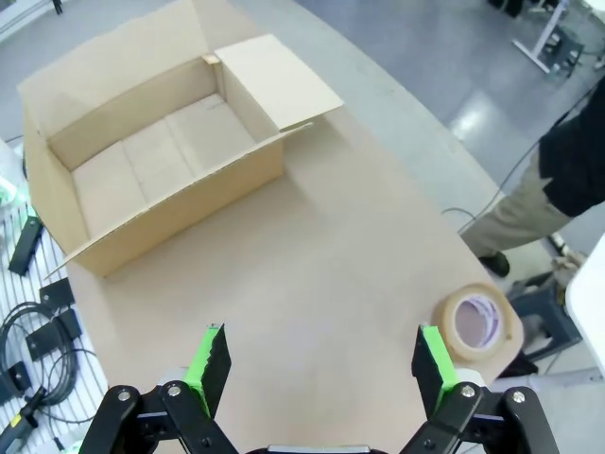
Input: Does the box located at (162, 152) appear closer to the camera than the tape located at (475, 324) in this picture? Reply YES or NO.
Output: NO
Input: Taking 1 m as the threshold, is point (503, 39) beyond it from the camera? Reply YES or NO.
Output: YES
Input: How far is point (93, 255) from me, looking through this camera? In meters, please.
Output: That's 0.424 m.
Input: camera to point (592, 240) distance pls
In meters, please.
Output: Maybe 1.612 m.
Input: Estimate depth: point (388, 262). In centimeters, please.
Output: Maybe 51.3 cm.
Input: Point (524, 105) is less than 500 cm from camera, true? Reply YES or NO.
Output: YES
